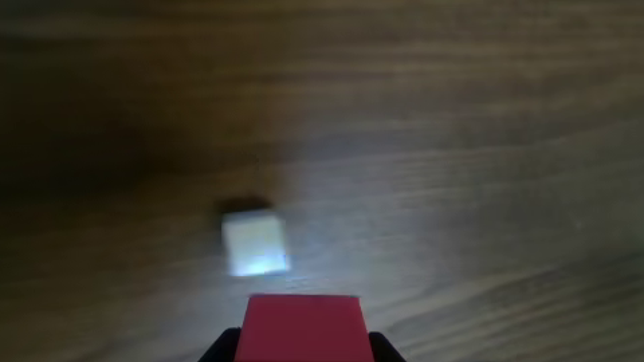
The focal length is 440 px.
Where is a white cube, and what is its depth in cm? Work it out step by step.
Pixel: (256, 244)
Endpoints: (250, 210), (258, 276)
Size in pixels = sqrt((258 - 250)**2 + (276 - 210)**2) = 66 px
True size ~ 3.2 cm
Depth = focal length * true size / size in pixels = 440 * 3.2 / 66 = 21.3 cm
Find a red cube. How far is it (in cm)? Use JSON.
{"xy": [303, 349], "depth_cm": 8.0}
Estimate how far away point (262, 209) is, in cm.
22.8
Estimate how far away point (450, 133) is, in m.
0.238
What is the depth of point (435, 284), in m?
0.245
